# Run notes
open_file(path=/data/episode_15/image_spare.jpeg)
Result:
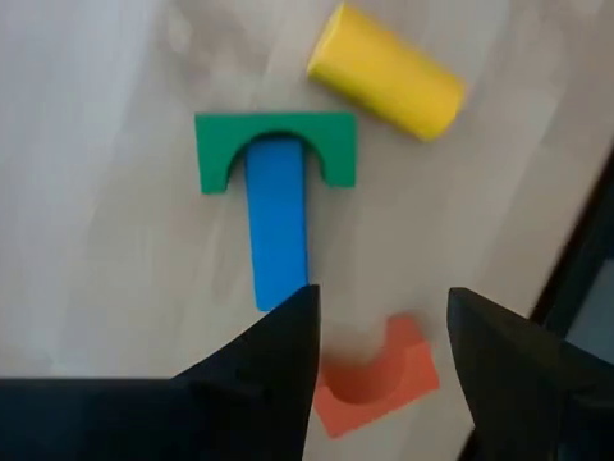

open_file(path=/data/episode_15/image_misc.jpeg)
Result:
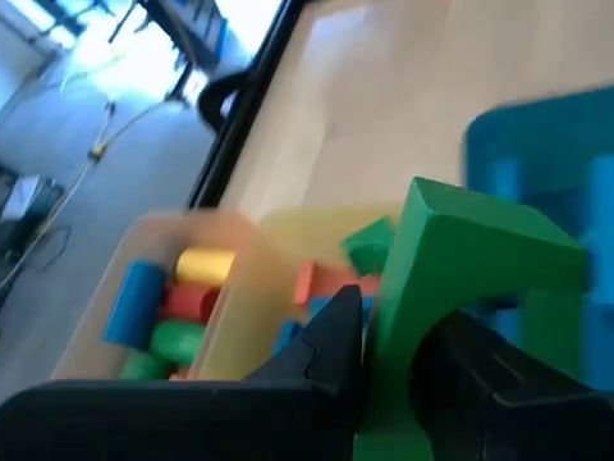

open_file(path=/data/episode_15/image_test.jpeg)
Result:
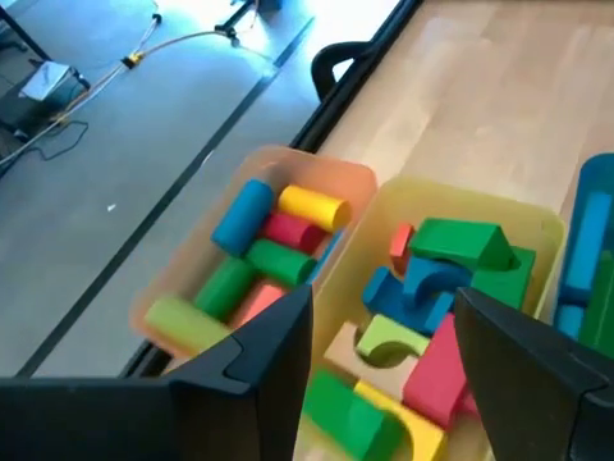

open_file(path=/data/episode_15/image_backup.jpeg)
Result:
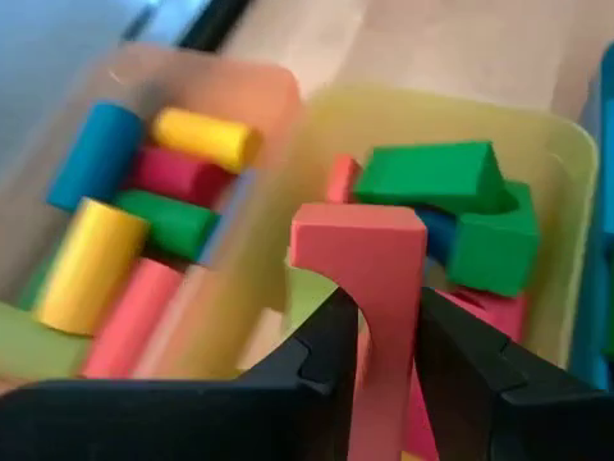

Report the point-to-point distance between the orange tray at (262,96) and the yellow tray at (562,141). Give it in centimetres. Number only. 14.7
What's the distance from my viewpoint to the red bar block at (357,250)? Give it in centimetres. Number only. 8.7
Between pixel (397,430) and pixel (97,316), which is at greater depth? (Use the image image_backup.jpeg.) pixel (97,316)
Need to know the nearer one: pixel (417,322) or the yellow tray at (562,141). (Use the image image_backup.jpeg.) pixel (417,322)
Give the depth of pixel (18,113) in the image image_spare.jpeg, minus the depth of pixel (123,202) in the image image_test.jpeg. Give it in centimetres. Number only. -183.1
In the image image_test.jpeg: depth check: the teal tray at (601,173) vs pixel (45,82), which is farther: pixel (45,82)
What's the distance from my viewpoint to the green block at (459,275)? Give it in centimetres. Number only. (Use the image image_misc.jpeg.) 7.6
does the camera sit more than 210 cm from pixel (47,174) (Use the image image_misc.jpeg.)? Yes
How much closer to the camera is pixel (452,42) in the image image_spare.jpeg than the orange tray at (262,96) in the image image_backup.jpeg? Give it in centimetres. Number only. 3.3
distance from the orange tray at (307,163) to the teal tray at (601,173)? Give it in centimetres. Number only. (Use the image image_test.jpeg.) 21.7
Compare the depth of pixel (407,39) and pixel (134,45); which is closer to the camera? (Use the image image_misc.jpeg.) pixel (407,39)
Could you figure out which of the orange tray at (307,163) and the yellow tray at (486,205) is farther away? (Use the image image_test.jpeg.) orange tray
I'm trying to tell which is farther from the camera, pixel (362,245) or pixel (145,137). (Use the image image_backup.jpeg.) pixel (145,137)
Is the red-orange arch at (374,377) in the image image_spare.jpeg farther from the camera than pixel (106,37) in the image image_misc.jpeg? No
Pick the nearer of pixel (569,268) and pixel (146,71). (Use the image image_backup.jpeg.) pixel (569,268)
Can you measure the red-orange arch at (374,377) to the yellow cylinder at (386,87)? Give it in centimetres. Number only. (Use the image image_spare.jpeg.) 14.4
